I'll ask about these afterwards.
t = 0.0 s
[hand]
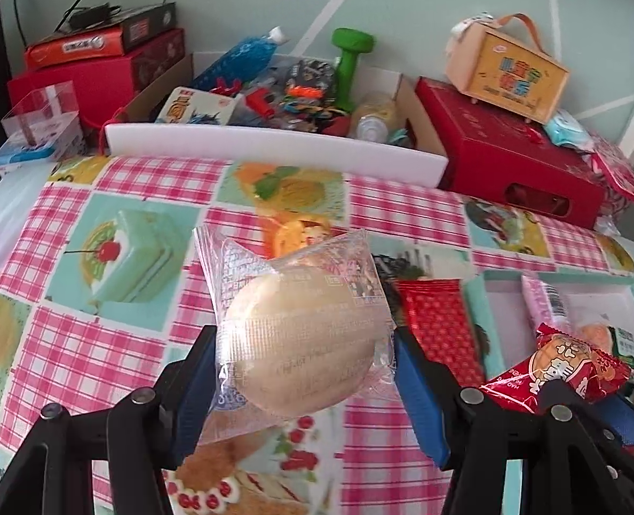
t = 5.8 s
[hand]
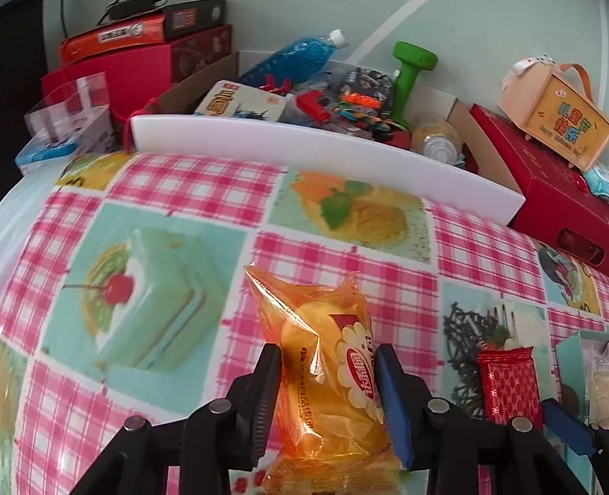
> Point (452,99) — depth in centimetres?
43.8 centimeters
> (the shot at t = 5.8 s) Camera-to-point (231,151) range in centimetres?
24.7 centimeters
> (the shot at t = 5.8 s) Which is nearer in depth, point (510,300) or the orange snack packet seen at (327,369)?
the orange snack packet seen at (327,369)
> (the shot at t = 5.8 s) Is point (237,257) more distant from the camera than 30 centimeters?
no
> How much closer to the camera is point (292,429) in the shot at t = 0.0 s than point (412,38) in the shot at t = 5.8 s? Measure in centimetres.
19.5 centimeters
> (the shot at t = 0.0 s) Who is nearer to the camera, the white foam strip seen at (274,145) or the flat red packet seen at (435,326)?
the flat red packet
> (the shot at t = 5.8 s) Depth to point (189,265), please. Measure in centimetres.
16.5 centimeters
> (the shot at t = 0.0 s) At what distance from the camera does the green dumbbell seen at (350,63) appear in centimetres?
49.8 centimeters
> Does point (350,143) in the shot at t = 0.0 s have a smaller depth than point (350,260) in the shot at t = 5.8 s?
no
